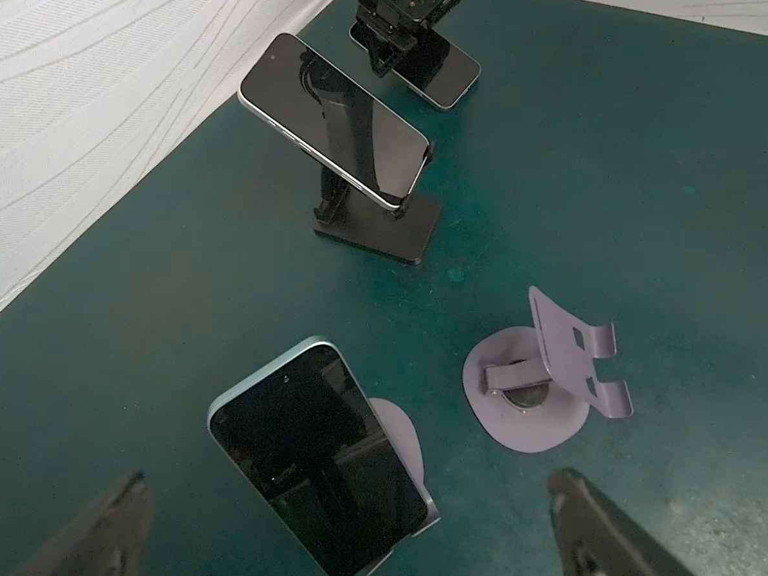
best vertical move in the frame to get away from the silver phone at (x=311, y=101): down
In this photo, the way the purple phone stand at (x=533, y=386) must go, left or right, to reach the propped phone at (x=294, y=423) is left.
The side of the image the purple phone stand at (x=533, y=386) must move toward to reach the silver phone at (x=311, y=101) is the left.
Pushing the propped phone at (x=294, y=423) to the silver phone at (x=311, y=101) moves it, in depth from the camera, farther
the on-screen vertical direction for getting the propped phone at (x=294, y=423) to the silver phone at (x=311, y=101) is up
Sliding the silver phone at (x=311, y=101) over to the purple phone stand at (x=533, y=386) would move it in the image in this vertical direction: down.
